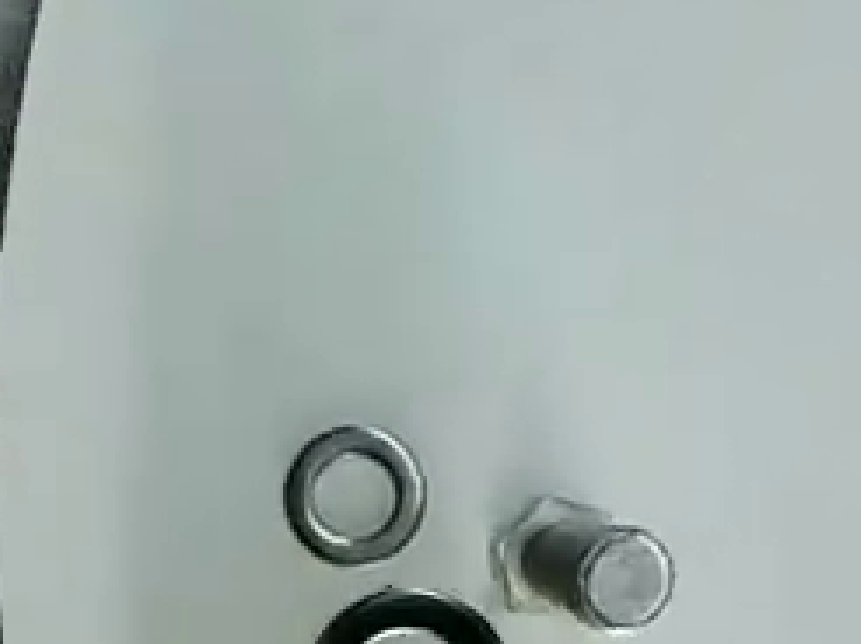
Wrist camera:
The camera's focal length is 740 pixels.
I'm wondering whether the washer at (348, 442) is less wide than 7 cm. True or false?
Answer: true
